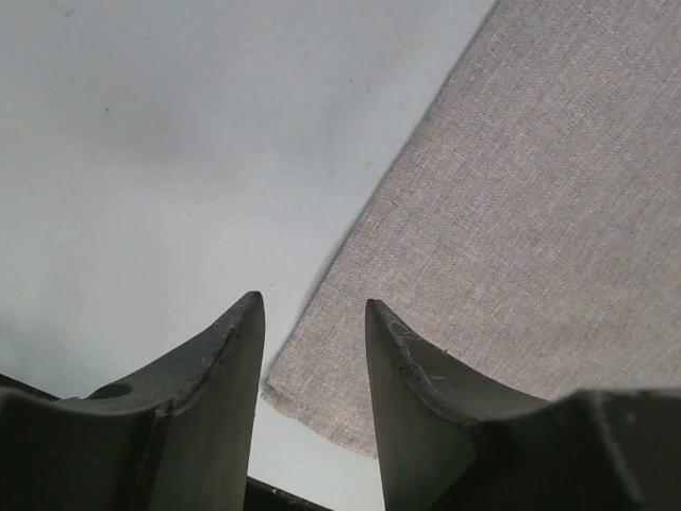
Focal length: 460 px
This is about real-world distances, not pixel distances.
* **point-to-point distance point <665, 36>–point <317, 64>:** 0.154 m.
* **point <663, 292> camera distance:** 0.247 m.
* **measured depth of point <608, 220>:** 0.229 m.
* **distance between point <651, 182> and point <634, 121>:** 0.032 m.
* **point <651, 182> depth from viewpoint:** 0.226 m.
